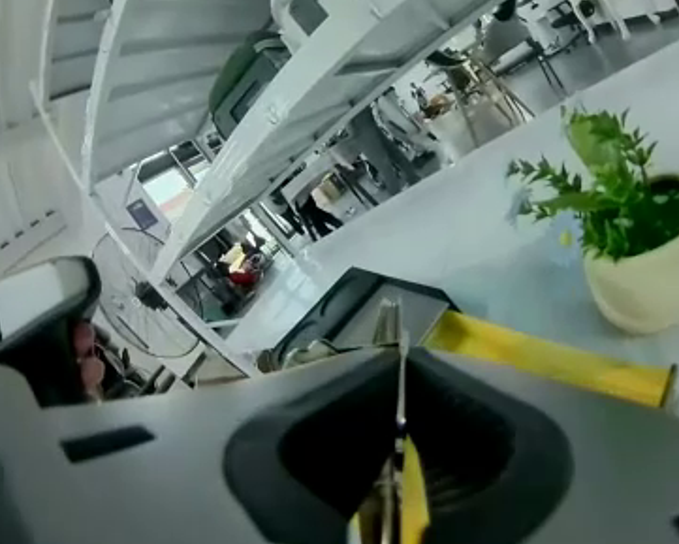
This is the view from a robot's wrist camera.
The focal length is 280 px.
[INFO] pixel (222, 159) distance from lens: 473mm
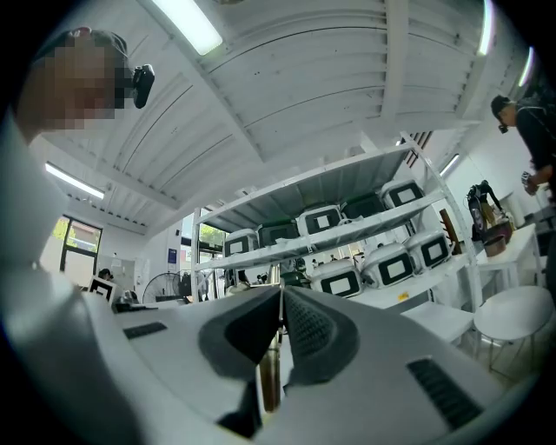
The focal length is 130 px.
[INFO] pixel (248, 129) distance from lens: 1403mm
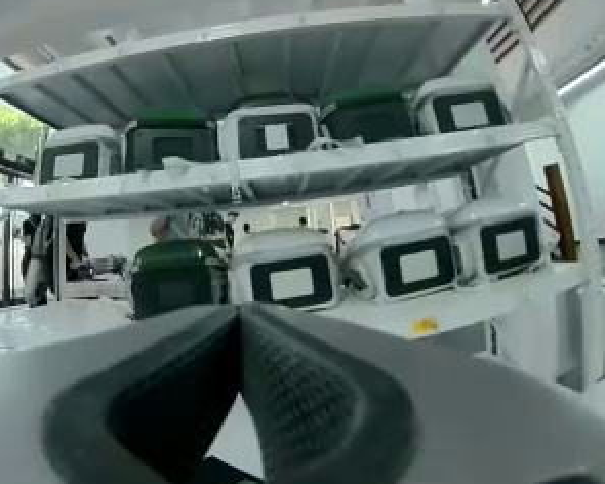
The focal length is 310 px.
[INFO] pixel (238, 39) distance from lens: 739mm
